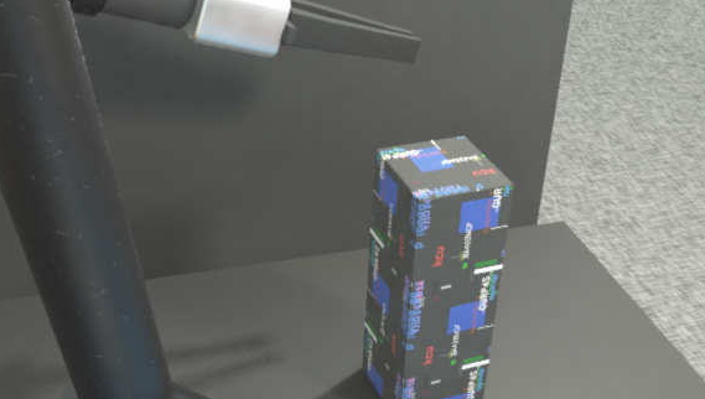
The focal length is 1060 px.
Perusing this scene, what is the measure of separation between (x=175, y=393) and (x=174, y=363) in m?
0.24

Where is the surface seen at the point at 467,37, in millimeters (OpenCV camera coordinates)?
(111, -155, 1019)

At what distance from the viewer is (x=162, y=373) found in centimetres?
60.5

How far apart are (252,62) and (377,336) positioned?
29.1 centimetres

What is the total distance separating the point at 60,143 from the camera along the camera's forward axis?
0.47 metres

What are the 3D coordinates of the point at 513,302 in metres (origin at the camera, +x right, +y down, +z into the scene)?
(0.146, 0.094, 0.955)

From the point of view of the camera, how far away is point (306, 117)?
101.0 cm

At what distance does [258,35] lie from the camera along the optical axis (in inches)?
29.26

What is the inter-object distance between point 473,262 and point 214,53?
33.5cm

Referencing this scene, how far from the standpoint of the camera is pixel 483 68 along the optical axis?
1.04 m

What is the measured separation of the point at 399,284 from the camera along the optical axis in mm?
763

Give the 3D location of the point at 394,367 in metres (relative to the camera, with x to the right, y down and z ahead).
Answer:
(0.032, 0.127, 0.800)

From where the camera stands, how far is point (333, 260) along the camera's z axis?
3.284 ft

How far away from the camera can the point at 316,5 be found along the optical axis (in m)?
0.81

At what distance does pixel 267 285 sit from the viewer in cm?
96.2
